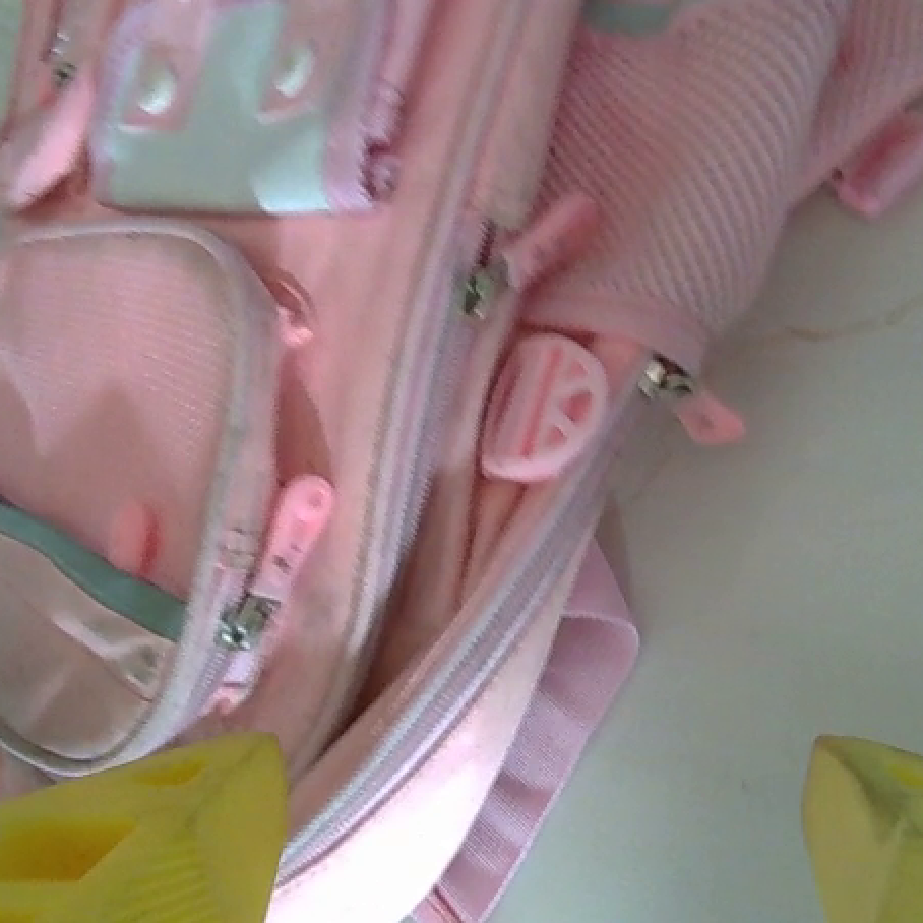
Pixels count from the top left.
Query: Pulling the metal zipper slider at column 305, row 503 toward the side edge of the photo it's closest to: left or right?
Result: left
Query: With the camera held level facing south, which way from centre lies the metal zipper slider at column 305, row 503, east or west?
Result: east
